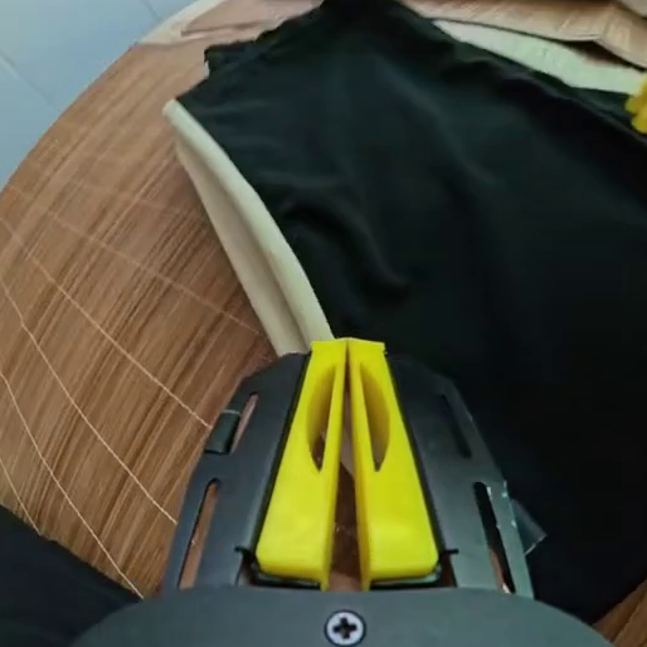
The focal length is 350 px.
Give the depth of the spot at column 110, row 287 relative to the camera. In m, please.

about 0.328 m

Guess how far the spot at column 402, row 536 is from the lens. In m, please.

about 0.062 m

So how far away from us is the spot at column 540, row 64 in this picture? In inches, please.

about 10.6 in

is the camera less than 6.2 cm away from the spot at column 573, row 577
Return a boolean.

false

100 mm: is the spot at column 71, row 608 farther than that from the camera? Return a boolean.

true

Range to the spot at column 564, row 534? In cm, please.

about 13.2 cm

